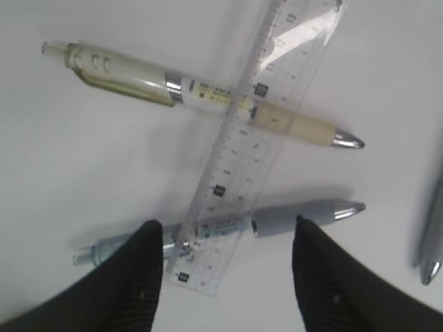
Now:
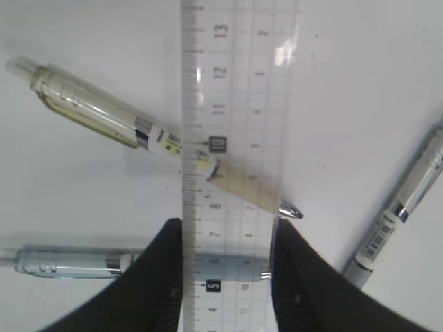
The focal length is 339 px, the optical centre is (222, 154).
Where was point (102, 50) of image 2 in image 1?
[121, 15]
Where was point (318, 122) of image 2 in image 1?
[356, 35]
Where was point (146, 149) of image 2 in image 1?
[181, 103]
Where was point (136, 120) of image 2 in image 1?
[165, 75]
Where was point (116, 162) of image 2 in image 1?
[158, 126]
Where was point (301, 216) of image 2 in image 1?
[362, 145]
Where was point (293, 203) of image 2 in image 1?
[350, 132]
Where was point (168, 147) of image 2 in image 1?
[202, 95]
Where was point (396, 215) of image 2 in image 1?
out of view
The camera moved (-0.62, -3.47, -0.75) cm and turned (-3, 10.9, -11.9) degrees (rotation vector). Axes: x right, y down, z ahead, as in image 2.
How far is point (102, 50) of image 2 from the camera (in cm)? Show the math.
Same point in image 1: (121, 15)
Lens distortion: small
With the camera's turn undone = (121, 15) rotated by (3, -10.9, 11.9) degrees = (80, -44)
Parallax in y = -44 - 50 = -94 px
Pixels from centre = -44 - 154 = -198 px
Depth = (focal length * move down - pixels from centre * move ahead) / parallax = (339 * (-3.47) - (-198) * (-0.75)) / (-94) = (-1176.33 - 148.5) / (-94) = -1324.83 / (-94) = 14.1 cm
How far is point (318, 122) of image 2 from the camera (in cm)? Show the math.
Same point in image 1: (356, 35)
Lens distortion: small
With the camera's turn undone = (356, 35) rotated by (3, -10.9, 11.9) degrees = (310, 45)
Parallax in y = 45 - 122 = -77 px
Pixels from centre = 45 - 154 = -109 px
Depth = (focal length * move down - pixels from centre * move ahead) / parallax = (339 * (-3.47) - (-109) * (-0.75)) / (-77) = (-1176.33 - 81.75) / (-77) = -1258.08 / (-77) = 16.3 cm
